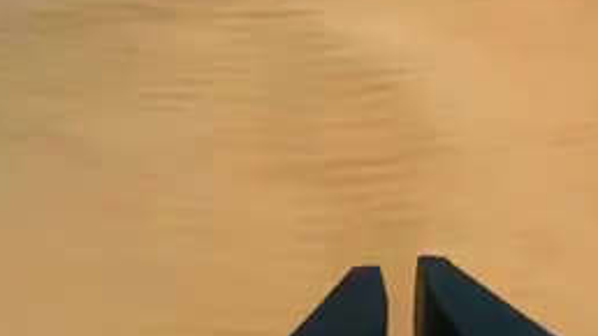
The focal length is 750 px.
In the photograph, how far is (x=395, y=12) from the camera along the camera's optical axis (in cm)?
26.6

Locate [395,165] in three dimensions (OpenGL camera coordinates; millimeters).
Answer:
(30, 1, -234)

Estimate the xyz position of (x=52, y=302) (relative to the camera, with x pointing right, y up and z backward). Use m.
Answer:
(-0.068, -0.037, -0.211)

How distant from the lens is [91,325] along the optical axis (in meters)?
0.21

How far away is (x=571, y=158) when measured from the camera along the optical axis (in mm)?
234

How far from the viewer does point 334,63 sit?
0.837 feet

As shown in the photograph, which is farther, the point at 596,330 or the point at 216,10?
the point at 216,10

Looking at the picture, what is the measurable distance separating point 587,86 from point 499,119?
3.4 cm

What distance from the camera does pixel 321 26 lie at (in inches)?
10.38

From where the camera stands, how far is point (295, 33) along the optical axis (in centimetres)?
26.2

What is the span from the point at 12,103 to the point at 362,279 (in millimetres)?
188

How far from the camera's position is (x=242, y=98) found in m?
0.25

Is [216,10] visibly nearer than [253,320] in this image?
No

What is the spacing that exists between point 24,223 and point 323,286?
0.298 feet

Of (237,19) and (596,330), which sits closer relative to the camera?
(596,330)

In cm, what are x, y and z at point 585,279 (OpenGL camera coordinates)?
(8.3, -3.2, -21.3)

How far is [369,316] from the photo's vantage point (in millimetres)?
86

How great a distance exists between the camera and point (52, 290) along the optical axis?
0.21 metres

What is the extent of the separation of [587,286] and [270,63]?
0.12 m

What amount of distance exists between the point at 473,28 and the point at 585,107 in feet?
0.15

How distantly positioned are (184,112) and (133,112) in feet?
0.06
